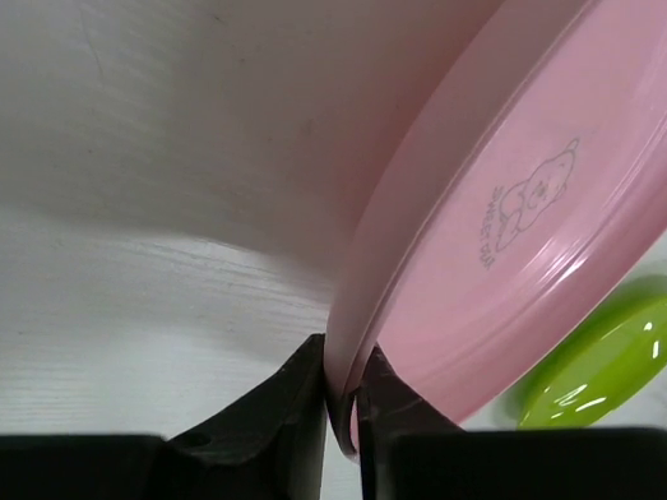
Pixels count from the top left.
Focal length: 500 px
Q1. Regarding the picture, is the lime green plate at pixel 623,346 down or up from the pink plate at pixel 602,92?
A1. Down.

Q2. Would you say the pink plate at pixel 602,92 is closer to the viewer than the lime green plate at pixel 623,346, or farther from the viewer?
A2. Closer.

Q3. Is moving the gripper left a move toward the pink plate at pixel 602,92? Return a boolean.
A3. False

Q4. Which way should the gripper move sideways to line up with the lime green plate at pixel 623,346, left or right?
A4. Right.

